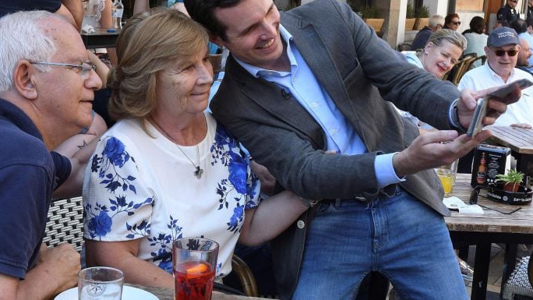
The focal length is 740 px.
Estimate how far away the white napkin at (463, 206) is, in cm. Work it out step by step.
Edges: (443, 199), (484, 213)
Physical size ≈ 17.9 cm
Apparent size = sqrt((484 - 443)^2 + (213 - 199)^2) = 43 px
Depth = focal length * physical size / apparent size = 740 * 17.9 / 43 = 308.0 cm
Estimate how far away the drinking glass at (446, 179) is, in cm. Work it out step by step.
Edges: (447, 164), (447, 194)
Physical size ≈ 13.2 cm
Apparent size = 194 - 164 = 30 px
Depth = focal length * physical size / apparent size = 740 * 13.2 / 30 = 325.6 cm
